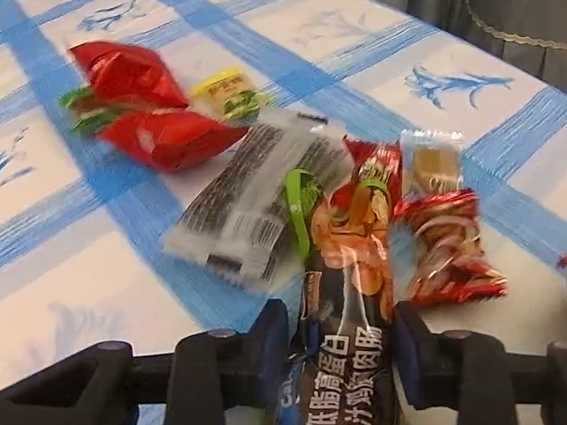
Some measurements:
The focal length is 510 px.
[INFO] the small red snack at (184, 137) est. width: 1 in.
